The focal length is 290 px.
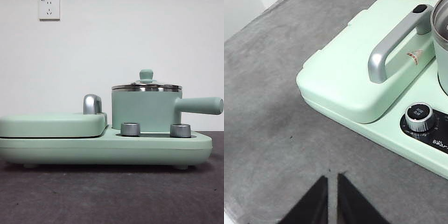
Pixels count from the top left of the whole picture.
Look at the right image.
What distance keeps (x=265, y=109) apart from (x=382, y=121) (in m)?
0.279

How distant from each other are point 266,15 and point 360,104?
2.050 feet

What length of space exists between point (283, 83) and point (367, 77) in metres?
0.265

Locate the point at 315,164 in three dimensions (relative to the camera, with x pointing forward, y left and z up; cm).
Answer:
(45.2, 3.2, -8.2)

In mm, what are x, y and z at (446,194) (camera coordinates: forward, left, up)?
(356, -134, -101)

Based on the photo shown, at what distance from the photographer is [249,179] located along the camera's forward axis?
1.559 ft

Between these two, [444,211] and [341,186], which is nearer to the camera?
[341,186]

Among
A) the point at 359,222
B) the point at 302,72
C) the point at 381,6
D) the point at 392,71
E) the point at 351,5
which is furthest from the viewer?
the point at 351,5

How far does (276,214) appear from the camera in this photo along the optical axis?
1.366 ft

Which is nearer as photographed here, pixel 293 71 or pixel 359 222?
pixel 359 222

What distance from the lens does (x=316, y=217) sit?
8.6 centimetres

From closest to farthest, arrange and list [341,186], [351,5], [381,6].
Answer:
[341,186], [381,6], [351,5]

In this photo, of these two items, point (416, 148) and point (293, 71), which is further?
point (293, 71)

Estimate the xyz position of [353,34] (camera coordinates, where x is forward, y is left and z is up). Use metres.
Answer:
(0.499, -0.030, 0.133)

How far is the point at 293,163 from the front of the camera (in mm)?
467

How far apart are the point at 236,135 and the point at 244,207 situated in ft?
0.540

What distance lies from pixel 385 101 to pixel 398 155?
0.083 metres

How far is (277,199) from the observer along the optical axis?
0.433 metres

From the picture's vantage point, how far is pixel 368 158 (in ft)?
1.402

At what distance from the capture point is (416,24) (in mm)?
402

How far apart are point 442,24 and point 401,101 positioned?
11.1 centimetres

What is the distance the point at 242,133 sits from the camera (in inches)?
22.00

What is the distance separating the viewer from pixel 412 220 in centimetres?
34.9
